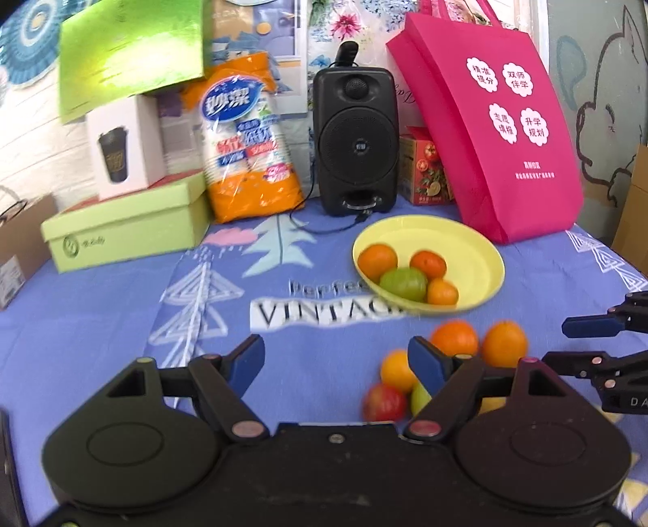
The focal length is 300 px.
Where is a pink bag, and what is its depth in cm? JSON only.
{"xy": [480, 84], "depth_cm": 38.4}
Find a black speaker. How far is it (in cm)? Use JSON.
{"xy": [354, 101], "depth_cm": 38.3}
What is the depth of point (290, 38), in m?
0.40
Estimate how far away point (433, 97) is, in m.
0.39
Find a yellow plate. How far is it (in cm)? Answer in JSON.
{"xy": [476, 266], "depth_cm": 35.0}
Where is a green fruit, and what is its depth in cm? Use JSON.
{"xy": [406, 282], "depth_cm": 28.7}
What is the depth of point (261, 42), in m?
0.40
